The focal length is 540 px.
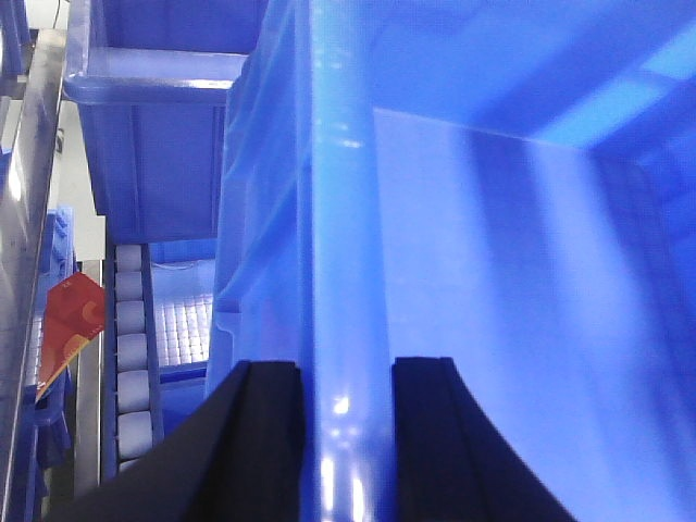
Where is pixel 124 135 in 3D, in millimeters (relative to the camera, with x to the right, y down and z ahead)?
(-182, -87, 469)

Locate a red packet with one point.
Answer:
(71, 327)

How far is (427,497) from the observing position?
6.9cm

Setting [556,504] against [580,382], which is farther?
[580,382]

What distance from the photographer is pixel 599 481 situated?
0.947ft

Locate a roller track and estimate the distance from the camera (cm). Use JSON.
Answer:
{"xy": [134, 348], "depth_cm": 48.1}

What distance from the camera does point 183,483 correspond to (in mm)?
69

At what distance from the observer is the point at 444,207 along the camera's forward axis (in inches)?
13.01

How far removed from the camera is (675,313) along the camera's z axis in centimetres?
35.5

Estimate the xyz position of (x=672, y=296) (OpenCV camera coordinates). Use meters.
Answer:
(0.221, 0.040, 0.357)

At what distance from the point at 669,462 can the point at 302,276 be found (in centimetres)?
29.8

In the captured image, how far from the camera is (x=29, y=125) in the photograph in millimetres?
476

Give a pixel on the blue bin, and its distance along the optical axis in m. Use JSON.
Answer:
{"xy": [489, 273], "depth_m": 0.320}

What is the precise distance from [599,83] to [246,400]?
0.318 metres

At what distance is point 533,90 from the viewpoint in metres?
0.323

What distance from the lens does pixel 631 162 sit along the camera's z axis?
15.21 inches

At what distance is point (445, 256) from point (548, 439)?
11.1 centimetres

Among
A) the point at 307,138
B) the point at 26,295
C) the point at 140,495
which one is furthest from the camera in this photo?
the point at 26,295

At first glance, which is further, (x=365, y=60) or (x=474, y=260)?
(x=474, y=260)

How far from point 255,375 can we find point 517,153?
0.982ft
